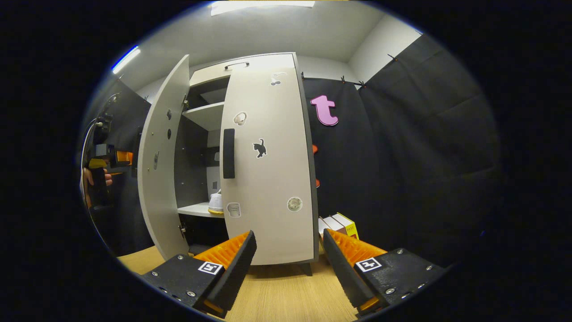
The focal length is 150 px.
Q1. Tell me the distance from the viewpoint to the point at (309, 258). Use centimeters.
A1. Looks like 37.9 cm.

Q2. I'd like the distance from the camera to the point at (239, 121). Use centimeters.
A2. It's roughly 42.5 cm from the lens.

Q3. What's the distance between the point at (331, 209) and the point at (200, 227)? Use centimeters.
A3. My estimate is 76.9 cm.

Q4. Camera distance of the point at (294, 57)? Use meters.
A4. The depth is 0.494 m.

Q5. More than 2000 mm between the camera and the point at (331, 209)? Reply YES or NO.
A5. NO

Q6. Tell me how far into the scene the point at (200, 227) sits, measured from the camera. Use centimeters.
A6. Roughly 54.3 cm from the viewpoint.

